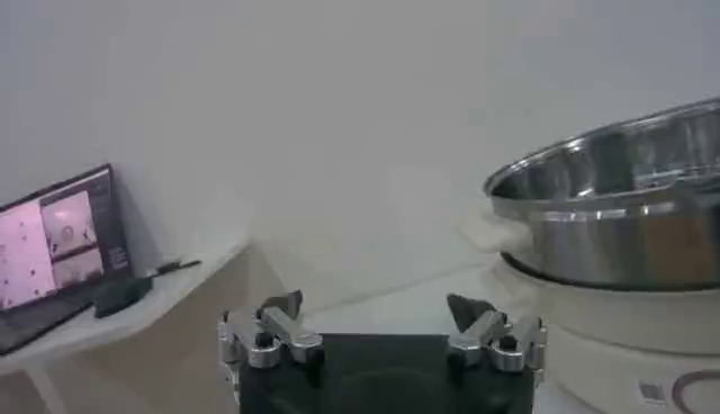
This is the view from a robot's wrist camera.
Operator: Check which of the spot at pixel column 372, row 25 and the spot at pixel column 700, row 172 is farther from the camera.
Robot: spot at pixel column 372, row 25
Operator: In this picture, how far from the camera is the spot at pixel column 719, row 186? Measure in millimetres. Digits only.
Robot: 222
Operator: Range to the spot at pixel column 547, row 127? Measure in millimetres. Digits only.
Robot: 663
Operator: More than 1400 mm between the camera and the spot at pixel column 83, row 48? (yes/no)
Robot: No
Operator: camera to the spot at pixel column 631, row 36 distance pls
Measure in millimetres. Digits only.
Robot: 608
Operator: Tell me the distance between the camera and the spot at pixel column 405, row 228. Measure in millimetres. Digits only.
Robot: 744
